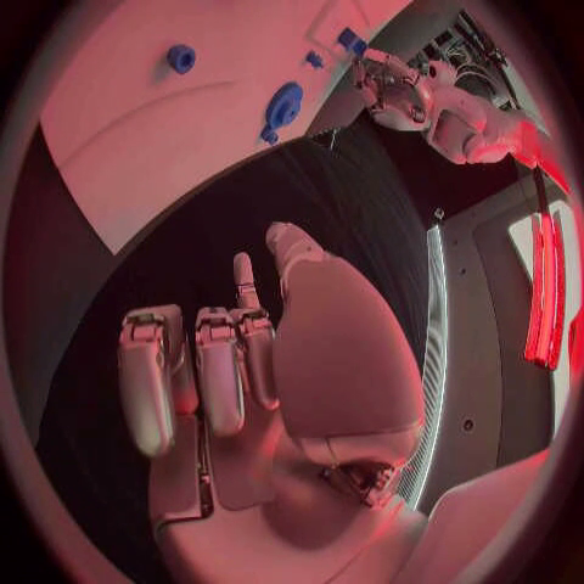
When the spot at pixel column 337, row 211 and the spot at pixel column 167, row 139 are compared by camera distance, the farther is the spot at pixel column 337, row 211.
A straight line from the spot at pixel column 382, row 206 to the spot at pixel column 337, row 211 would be 67.8 centimetres long.
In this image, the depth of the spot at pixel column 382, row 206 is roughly 122.4 centimetres.
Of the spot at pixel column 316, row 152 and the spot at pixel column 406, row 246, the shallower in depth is the spot at pixel column 316, row 152.
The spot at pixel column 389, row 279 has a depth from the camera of 104.9 centimetres.
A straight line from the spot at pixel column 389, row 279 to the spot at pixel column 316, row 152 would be 86.7 centimetres long.
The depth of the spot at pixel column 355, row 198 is 101.8 centimetres.
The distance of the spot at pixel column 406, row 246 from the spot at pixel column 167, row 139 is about 179.5 centimetres.
